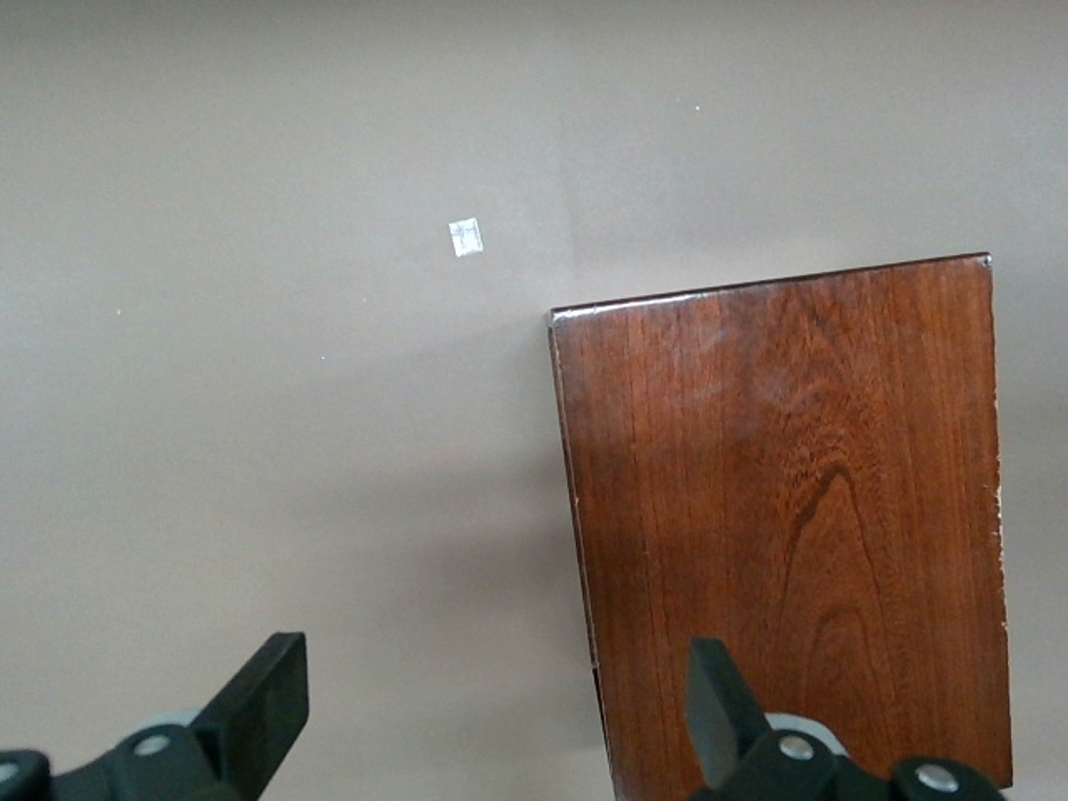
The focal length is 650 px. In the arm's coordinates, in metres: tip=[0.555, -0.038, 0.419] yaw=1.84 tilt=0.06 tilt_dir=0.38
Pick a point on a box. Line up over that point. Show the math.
Box: pixel (801, 518)
Going straight down, the gripper lands at: (524, 407)
Offset right in the image ~ 0.168 m
Offset up in the image ~ -0.040 m
Image right, in the arm's axes = (cos(yaw), sin(yaw)) = (cos(1.84), sin(1.84)) = (-0.266, 0.964)
Image up, in the arm's axes = (-sin(yaw), cos(yaw)) = (-0.964, -0.266)
Move = offset right * image right + offset up * image up = 0.168 * (-0.266, 0.964) + (-0.040) * (-0.964, -0.266) = (-0.006, 0.173) m
New position = tip + move = (0.555, -0.038) + (-0.006, 0.173) = (0.549, 0.135) m
Length of the move = sqrt((-0.006)**2 + 0.173**2) = 0.173 m
Lined up already (within 0.02 m)? 0.173 >= 0.02, so no
